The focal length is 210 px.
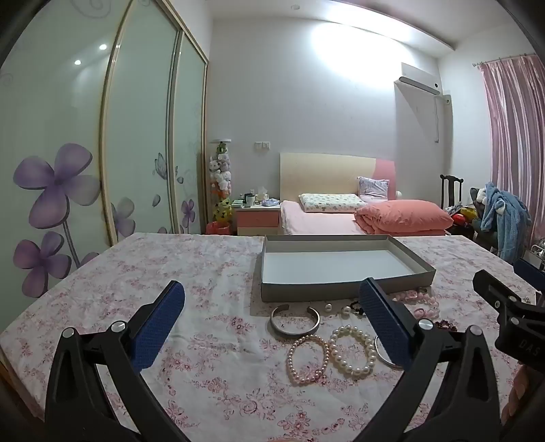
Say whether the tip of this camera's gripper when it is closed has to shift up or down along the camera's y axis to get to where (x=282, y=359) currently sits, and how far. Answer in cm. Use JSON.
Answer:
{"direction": "down", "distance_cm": 12.1}

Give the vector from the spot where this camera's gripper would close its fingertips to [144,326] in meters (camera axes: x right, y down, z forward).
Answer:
(-0.049, 0.006, -0.067)

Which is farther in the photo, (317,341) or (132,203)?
(132,203)

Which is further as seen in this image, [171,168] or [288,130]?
[288,130]

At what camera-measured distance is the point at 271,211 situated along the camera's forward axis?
7.006 feet

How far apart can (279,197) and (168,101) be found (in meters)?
1.595

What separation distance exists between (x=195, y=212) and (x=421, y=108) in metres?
3.345

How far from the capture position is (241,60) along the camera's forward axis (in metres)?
2.000

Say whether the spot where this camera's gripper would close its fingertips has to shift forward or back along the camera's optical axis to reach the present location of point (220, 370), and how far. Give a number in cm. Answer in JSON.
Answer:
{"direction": "forward", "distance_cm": 5.1}

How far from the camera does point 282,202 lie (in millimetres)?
2307

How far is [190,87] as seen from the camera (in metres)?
1.671

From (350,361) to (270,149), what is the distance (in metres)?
2.347

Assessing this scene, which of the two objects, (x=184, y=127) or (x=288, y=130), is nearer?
(x=184, y=127)

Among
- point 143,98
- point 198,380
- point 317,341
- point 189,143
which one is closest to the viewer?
point 198,380

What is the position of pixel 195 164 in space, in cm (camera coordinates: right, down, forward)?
(-81.0, -60.5, 207.0)

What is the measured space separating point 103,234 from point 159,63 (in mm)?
1254

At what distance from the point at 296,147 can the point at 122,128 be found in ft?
6.079

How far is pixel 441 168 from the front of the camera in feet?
7.737

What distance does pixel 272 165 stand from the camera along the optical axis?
2362 mm

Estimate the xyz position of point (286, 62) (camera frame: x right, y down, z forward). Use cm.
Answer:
(17.4, -194.1, 201.7)

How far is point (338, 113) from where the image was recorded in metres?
2.203

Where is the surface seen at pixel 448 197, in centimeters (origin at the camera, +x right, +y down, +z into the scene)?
(230.5, -31.0, 201.1)

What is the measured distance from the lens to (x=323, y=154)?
2287 millimetres

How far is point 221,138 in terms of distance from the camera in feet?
7.426

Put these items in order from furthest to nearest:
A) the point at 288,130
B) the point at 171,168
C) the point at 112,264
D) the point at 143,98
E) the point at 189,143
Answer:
the point at 288,130 → the point at 189,143 → the point at 171,168 → the point at 143,98 → the point at 112,264

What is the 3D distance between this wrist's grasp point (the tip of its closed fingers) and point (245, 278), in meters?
0.257

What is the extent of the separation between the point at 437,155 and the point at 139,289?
3.565m
